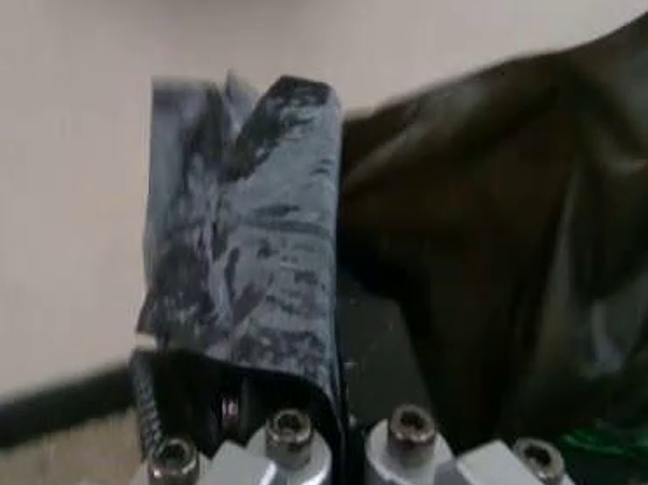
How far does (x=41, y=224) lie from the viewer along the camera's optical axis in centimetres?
49.7

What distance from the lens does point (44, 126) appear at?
46.8cm

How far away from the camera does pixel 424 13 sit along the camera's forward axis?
60.8 cm

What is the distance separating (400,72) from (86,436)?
448 millimetres

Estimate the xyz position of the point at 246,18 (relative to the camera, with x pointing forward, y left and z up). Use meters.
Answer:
(0.520, 0.072, 0.153)

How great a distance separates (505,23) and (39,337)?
55.8 cm

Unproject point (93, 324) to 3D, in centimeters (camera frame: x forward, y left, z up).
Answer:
(55.9, 23.7, -6.4)

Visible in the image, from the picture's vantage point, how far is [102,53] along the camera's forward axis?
0.471 metres

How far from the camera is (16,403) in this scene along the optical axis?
54.6 centimetres

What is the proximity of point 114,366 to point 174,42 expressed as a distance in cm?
26.7

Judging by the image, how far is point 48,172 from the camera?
483 millimetres

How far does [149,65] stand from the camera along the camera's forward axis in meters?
0.493

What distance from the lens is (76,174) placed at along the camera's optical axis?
0.496 meters

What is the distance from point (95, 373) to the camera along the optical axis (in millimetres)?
579

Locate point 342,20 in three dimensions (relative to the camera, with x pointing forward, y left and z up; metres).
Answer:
(0.566, -0.017, 0.162)
